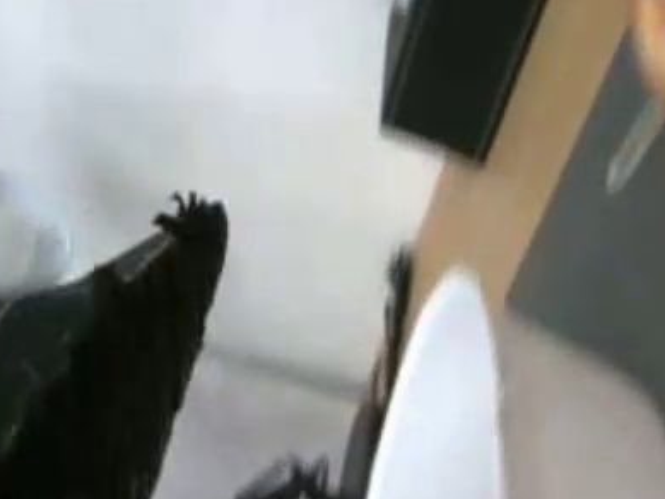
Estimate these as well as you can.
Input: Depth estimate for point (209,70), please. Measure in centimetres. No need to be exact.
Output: It's roughly 91 cm from the lens.
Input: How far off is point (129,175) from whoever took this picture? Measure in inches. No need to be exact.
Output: The depth is 39 in.
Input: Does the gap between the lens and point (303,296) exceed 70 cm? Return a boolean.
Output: true
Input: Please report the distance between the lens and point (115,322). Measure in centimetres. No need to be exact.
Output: Around 10 cm.
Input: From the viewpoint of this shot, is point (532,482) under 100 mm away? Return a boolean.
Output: false
